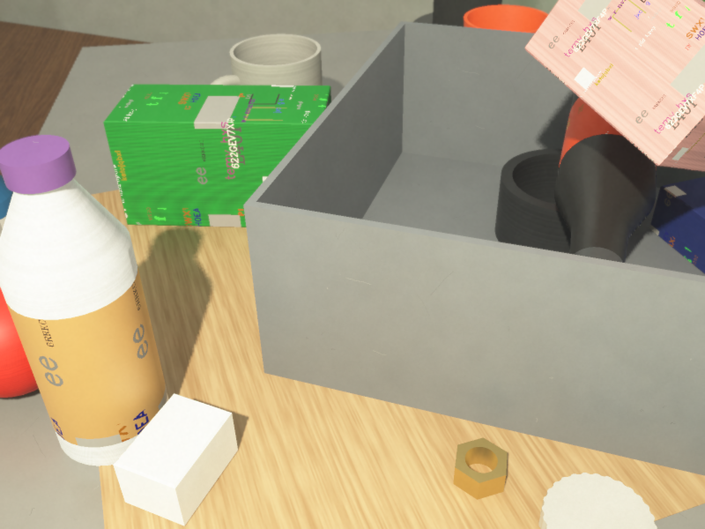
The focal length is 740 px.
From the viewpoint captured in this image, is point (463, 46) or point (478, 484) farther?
point (463, 46)

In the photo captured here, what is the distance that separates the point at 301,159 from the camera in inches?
17.20

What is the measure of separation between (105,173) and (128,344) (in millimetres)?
337

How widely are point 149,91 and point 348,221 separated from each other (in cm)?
28.7

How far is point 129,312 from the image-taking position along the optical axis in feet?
1.180

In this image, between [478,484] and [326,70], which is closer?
[478,484]

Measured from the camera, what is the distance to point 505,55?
594 mm

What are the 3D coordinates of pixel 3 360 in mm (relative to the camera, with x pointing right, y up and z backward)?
(-189, -52, -402)

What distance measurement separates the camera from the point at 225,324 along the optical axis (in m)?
0.490

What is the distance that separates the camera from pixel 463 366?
1.303 feet

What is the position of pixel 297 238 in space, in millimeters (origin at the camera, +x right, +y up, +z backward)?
(-28, 13, -384)

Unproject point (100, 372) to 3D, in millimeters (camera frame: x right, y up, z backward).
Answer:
(-123, -53, -362)

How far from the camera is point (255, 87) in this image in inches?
22.88

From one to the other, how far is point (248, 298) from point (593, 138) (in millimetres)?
249

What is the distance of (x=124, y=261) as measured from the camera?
34.9 centimetres

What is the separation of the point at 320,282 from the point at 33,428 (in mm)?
186

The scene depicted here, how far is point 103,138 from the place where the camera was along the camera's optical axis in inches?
28.18

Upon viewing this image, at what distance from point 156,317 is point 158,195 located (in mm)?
117

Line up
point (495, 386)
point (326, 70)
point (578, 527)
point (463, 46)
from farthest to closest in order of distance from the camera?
point (326, 70) → point (463, 46) → point (495, 386) → point (578, 527)

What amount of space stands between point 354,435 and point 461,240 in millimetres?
132

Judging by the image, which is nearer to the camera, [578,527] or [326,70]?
[578,527]

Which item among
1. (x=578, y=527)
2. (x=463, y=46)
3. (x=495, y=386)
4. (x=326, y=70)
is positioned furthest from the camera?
(x=326, y=70)

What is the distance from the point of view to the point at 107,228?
343mm
